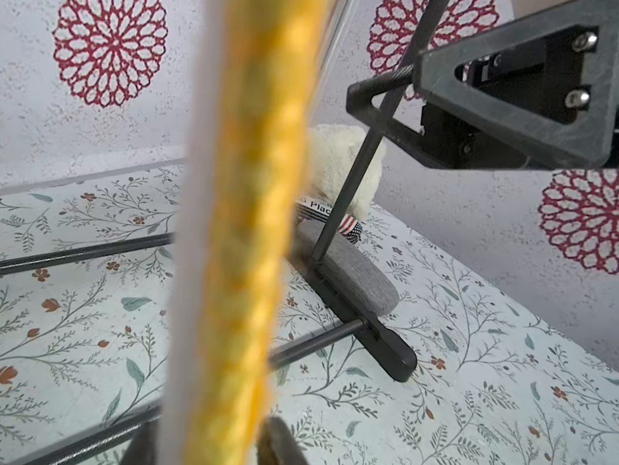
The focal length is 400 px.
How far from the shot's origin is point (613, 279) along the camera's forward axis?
724 mm

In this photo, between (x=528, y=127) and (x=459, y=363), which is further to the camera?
(x=459, y=363)

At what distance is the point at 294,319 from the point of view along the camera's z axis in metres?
0.459

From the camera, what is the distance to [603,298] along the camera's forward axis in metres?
0.734

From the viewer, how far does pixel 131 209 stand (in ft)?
1.585

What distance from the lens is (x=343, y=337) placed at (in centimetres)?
45.2

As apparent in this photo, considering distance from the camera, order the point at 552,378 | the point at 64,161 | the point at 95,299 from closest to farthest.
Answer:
1. the point at 95,299
2. the point at 64,161
3. the point at 552,378

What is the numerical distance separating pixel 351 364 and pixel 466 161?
269 mm

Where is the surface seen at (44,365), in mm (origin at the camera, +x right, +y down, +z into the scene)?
(-220, 104, 297)

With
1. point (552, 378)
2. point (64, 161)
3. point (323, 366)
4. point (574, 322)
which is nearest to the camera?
point (323, 366)

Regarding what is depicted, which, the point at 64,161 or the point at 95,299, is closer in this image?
the point at 95,299

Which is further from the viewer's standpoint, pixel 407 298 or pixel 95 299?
pixel 407 298

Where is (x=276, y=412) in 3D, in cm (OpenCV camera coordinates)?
(-3.3, 14.9, 36.0)

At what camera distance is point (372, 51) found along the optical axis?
0.823 metres

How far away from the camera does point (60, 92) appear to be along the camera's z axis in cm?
44.1

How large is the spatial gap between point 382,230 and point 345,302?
0.752 ft

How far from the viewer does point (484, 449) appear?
1.445 feet

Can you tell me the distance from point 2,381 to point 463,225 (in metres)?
0.757

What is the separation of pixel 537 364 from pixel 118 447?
52.2cm

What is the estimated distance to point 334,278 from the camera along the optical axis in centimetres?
51.0

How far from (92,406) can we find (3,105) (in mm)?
342

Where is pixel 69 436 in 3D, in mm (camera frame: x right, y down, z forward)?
(-178, 143, 270)

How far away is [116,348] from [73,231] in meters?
0.160
